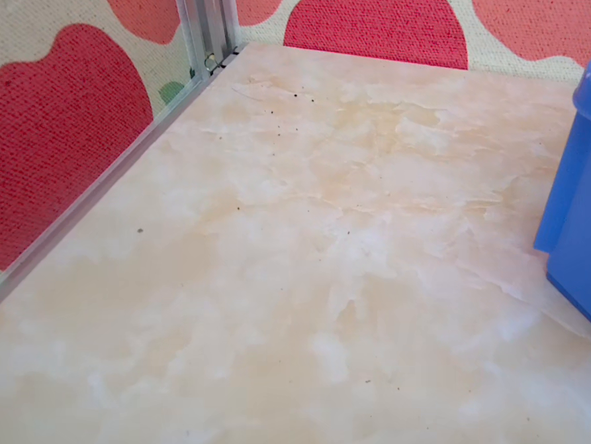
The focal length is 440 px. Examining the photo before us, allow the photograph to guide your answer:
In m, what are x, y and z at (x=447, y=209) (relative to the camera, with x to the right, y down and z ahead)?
(0.090, -0.006, 0.252)

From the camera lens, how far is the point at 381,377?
0.584 feet

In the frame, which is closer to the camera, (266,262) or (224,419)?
(224,419)

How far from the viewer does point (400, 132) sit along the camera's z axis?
0.316 m

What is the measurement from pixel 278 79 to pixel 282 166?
11.5 cm

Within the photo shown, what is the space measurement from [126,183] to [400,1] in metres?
0.288

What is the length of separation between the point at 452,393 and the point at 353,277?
7.4cm

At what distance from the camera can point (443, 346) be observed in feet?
0.609

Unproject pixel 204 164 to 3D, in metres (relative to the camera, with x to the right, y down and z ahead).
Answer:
(-0.055, -0.033, 0.300)

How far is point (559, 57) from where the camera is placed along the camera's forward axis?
390 millimetres

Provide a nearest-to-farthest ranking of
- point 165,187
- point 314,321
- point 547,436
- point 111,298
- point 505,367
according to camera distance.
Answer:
point 547,436
point 505,367
point 314,321
point 111,298
point 165,187

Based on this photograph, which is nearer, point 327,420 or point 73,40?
point 327,420

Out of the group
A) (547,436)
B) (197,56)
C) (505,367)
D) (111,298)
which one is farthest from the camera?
(197,56)

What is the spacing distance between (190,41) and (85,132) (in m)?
0.160

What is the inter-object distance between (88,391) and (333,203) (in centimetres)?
14.9

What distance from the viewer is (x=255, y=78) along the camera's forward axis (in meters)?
0.387

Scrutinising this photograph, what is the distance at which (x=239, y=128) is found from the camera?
0.330 metres

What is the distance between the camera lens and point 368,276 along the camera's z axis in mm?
220

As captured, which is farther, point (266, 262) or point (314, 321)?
point (266, 262)

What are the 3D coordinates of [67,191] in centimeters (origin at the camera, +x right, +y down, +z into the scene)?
(-16.0, -1.8, 35.4)

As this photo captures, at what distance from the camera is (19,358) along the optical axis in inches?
8.03

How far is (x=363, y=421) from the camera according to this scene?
16.5 centimetres

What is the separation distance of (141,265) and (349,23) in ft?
1.029
